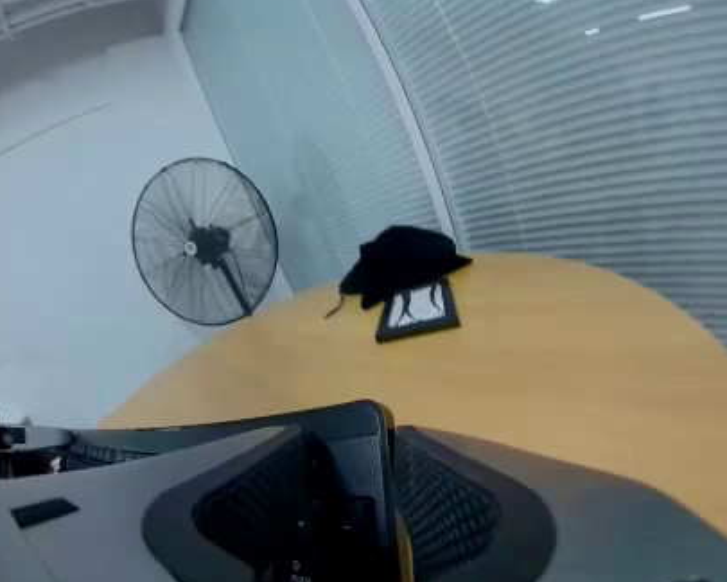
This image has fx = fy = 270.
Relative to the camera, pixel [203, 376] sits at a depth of 48.1 cm.
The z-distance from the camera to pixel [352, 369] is 33.1 cm.
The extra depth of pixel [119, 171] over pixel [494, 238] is 49.9 cm.
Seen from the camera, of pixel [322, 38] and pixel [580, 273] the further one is pixel [322, 38].
